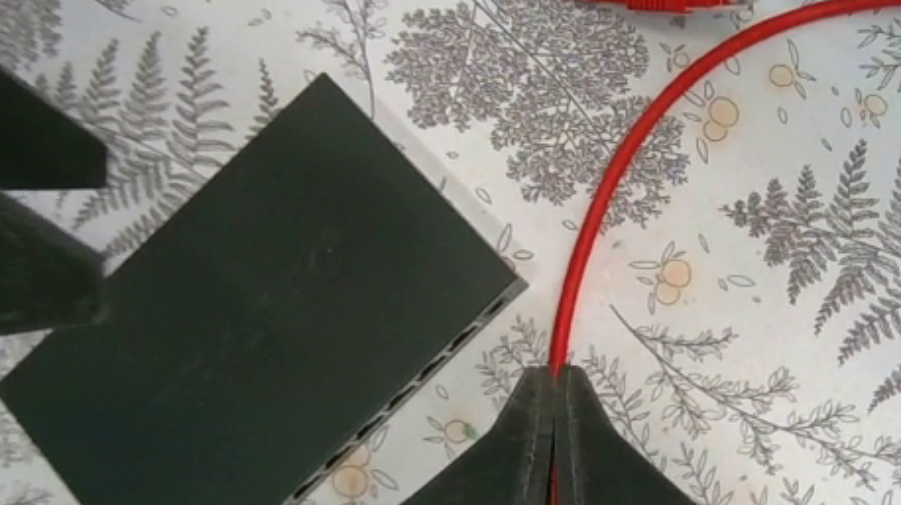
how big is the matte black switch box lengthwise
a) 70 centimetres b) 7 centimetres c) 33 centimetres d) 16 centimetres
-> d)
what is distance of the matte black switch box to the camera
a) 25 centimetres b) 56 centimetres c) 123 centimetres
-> a)
